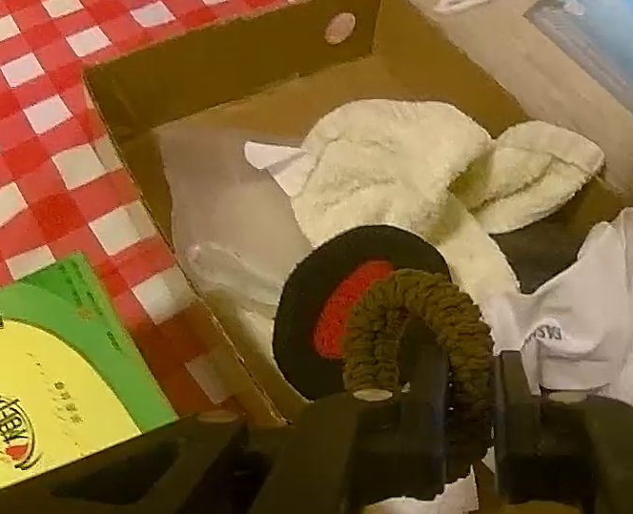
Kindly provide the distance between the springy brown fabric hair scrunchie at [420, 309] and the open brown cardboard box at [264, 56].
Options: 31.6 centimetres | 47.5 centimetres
31.6 centimetres
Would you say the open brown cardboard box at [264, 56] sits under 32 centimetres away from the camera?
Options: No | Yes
No
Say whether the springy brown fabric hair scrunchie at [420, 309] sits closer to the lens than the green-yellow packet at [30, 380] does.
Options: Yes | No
Yes
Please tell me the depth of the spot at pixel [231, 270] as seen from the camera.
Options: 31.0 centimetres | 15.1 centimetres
31.0 centimetres
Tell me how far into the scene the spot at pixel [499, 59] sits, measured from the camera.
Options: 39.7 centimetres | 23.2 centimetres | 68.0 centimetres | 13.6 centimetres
39.7 centimetres
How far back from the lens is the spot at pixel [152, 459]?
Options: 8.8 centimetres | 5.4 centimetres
8.8 centimetres
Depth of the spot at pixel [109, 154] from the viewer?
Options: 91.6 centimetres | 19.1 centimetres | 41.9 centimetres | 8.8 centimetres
41.9 centimetres
